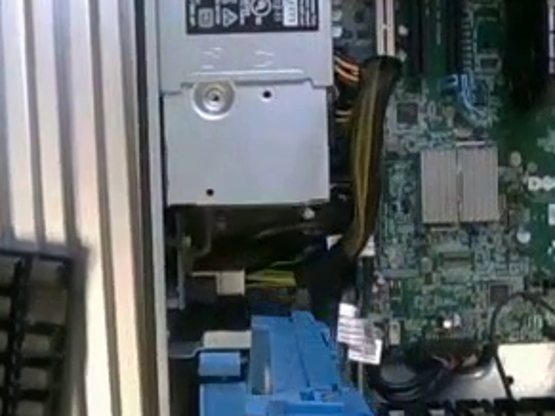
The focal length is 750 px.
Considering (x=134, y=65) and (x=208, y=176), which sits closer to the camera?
(x=208, y=176)

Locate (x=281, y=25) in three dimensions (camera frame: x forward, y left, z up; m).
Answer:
(0.290, -0.001, 0.069)

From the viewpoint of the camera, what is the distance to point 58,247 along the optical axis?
457 millimetres

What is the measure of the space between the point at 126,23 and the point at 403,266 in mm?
219

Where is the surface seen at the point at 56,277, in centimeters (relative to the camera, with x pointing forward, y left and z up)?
(42.6, 12.7, -4.0)

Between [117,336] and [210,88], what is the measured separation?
217 mm

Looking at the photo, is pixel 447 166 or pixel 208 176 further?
pixel 447 166

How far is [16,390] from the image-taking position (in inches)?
16.86

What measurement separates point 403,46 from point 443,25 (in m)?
0.03

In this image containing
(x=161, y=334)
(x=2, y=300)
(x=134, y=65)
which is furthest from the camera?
(x=134, y=65)

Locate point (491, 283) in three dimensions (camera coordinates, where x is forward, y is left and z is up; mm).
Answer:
(440, -125, -45)

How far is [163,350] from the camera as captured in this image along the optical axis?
28.4cm

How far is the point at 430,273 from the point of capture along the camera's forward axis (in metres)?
0.44

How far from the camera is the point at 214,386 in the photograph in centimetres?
29.9

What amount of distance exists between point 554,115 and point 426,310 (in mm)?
135

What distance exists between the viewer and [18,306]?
1.408 ft

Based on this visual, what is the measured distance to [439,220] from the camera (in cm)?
43.0

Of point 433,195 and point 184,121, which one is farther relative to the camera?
point 433,195

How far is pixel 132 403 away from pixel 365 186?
206mm

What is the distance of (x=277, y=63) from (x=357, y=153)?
83 mm

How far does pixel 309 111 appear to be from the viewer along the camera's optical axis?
291mm

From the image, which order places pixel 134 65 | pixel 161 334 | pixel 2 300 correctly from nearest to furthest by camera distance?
1. pixel 161 334
2. pixel 2 300
3. pixel 134 65

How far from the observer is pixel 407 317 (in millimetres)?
439
